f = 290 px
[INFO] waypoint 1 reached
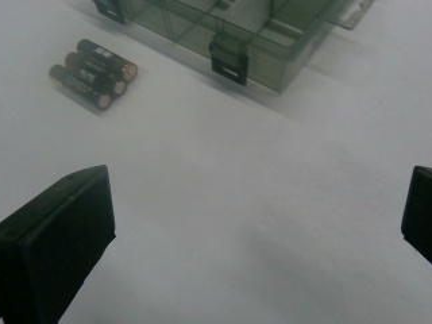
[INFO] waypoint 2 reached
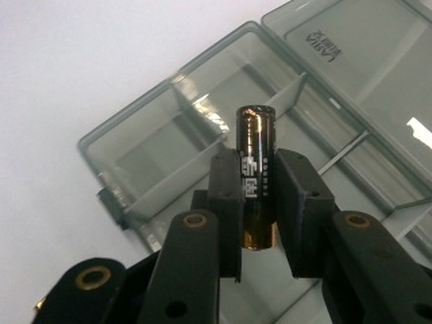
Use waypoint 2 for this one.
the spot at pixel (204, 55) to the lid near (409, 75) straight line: 14.8 cm
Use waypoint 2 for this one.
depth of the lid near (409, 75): 20.3 cm
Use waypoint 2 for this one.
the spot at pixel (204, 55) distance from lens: 18.0 cm
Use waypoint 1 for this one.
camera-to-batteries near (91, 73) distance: 20.6 cm
